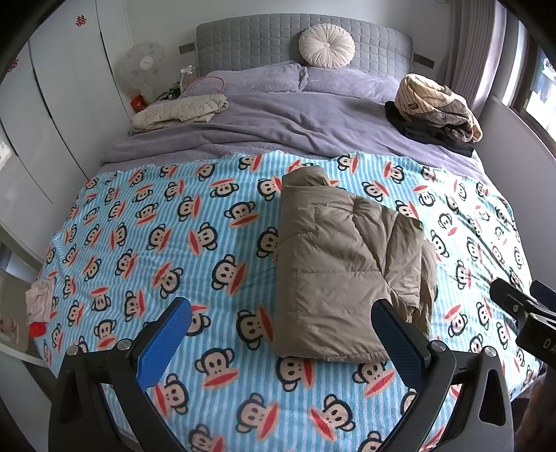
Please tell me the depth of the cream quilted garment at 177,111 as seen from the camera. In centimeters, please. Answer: 74.0
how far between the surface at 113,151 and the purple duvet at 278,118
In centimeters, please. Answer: 75.5
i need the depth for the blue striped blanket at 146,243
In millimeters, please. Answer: 474
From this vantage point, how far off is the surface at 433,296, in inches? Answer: 12.3
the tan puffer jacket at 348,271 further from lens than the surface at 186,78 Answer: No.
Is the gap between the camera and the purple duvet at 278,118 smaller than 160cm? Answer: Yes.
